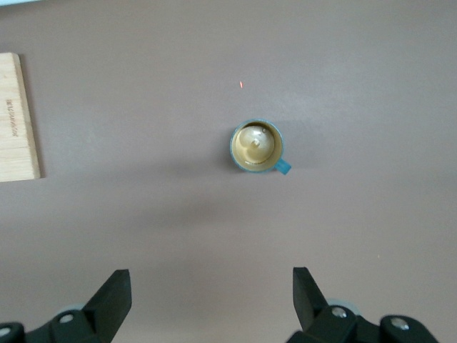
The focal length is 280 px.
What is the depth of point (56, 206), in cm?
55.6
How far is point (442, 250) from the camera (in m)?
0.514
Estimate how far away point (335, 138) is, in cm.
49.9
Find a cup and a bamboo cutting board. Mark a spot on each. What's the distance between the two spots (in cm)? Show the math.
Cup: at (255, 141), depth ≈ 50.5 cm
Bamboo cutting board: at (18, 150), depth ≈ 52.6 cm
Offset across the image ≈ 45.5 cm
Depth offset = 52.6 - 50.5 = 2.1 cm
Total distance = √(offset across the image² + depth offset²) = √(45.5² + 2.1²) = 45.5 cm
